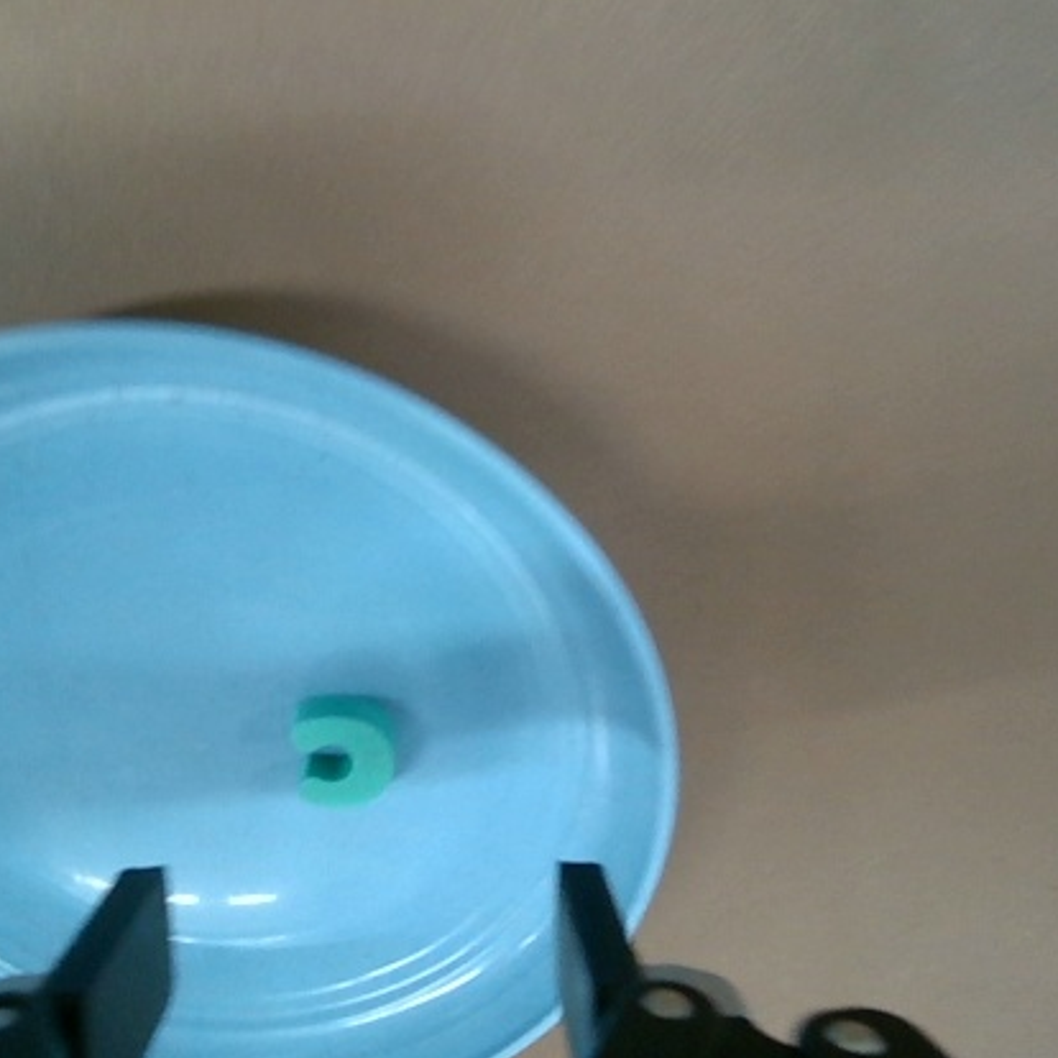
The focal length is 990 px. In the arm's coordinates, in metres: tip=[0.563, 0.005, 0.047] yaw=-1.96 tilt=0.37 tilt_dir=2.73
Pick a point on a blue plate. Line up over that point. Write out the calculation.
Blue plate: at (1, 629)
Spot straight below the gripper: (378, 744)
Error right in the picture ≈ -0.076 m
Error up in the picture ≈ 0.024 m
Picture right, in the arm's axes = (cos(yaw), sin(yaw)) = (cos(-1.96), sin(-1.96)) = (-0.379, -0.925)
Picture up, in the arm's axes = (-sin(yaw), cos(yaw)) = (0.925, -0.379)
Move = error right × picture right + error up × picture up = -0.076 × (-0.379, -0.925) + 0.024 × (0.925, -0.379) = (0.051, 0.061) m
Goal = tip + move = (0.563, 0.005) + (0.051, 0.061) = (0.614, 0.066) m
Length of the move = √(0.051² + 0.061²) = 0.080 m
Lined up to begin with (within 0.02 m)? 0.080 ≥ 0.02, so no
